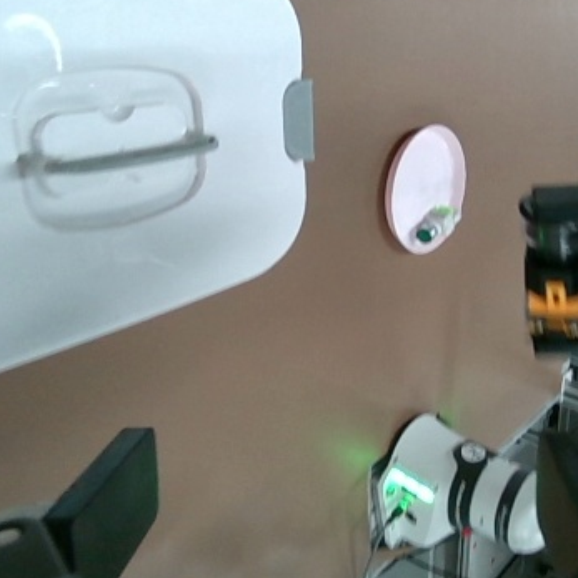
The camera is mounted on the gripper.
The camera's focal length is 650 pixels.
Ignoring sideways offset, the box near (47, 132) is ahead of the fingertips along the gripper's pointing direction by 8.2 inches.
Pointing the fingers straight at the box near (47, 132) calls for a shift of 7.2 inches left and 3.7 inches up.
